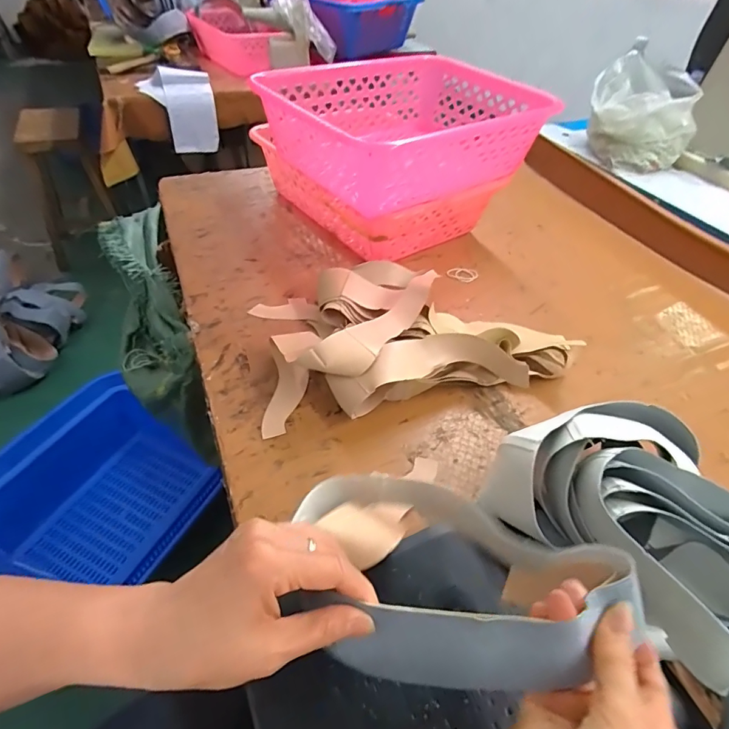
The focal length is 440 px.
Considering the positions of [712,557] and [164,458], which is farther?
[164,458]

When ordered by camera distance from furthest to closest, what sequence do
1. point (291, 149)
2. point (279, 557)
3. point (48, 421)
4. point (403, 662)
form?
point (48, 421) → point (291, 149) → point (403, 662) → point (279, 557)

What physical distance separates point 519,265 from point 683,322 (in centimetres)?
28.4

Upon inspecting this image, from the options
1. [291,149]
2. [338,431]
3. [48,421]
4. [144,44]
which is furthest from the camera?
[144,44]

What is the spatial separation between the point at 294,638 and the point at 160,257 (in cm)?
71.0

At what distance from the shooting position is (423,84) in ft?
2.74

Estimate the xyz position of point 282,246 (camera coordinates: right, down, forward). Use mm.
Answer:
(-143, -205, 768)

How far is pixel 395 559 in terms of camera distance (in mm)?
414

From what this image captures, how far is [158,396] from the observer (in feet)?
2.39

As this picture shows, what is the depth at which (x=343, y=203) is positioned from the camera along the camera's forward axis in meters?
0.68

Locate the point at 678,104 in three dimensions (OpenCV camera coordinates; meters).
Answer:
(0.628, -0.518, 0.865)

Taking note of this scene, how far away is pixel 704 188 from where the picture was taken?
35.22 inches

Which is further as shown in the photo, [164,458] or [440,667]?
[164,458]

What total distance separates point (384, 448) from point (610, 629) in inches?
11.44

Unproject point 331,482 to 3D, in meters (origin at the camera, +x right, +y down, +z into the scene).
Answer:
(-0.026, 0.097, 0.360)

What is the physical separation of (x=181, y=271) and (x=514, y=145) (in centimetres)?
56.7

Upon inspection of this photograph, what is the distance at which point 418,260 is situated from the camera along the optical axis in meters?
0.78

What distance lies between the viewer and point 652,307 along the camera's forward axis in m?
0.74

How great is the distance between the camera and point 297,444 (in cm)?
50.3

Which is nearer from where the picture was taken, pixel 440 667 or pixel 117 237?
pixel 440 667

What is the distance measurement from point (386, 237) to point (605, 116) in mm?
602

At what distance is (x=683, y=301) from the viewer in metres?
0.78

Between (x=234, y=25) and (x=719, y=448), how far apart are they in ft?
5.92
